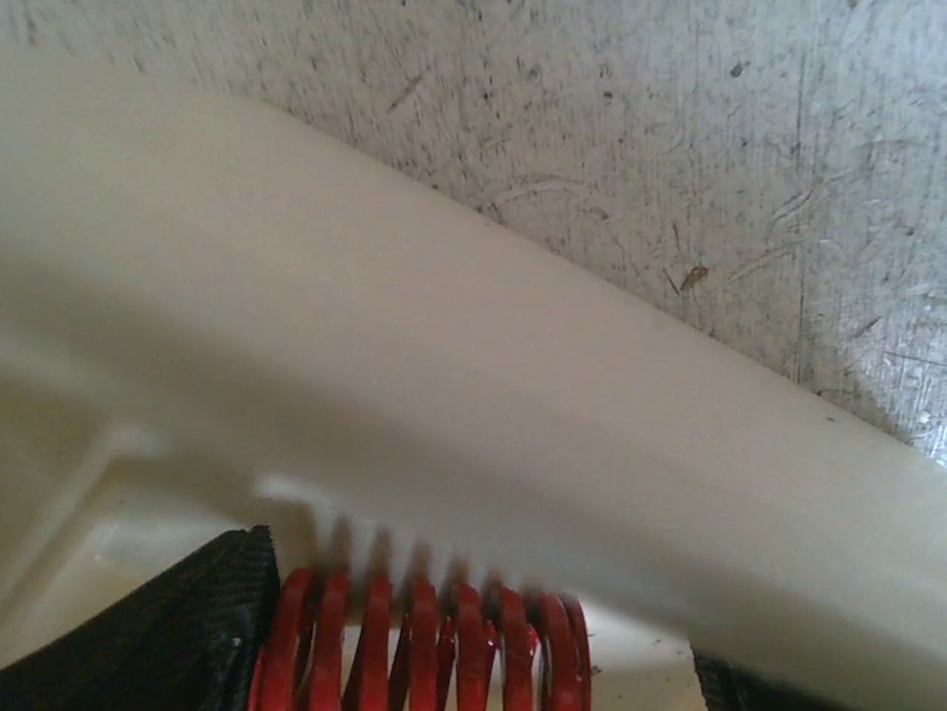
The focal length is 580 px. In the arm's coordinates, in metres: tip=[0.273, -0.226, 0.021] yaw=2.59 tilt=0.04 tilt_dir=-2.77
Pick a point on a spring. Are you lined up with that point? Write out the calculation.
Spring: pixel (298, 677)
Where the gripper would land: (486, 550)
Offset right in the image ≈ -0.027 m
Offset up in the image ≈ -0.004 m
Image right, in the arm's axes = (cos(yaw), sin(yaw)) = (cos(2.59), sin(2.59)) = (-0.852, 0.524)
Image up, in the arm's axes = (-sin(yaw), cos(yaw)) = (-0.524, -0.852)
Move = offset right × image right + offset up × image up = -0.027 × (-0.852, 0.524) + (-0.004) × (-0.524, -0.852) = (0.025, -0.011) m
Goal = tip + move = (0.273, -0.226) + (0.025, -0.011) = (0.298, -0.237) m
Length of the move = √(0.025² + (-0.011)²) = 0.027 m
Lined up (within 0.02 m)? 0.027 ≥ 0.02, so no
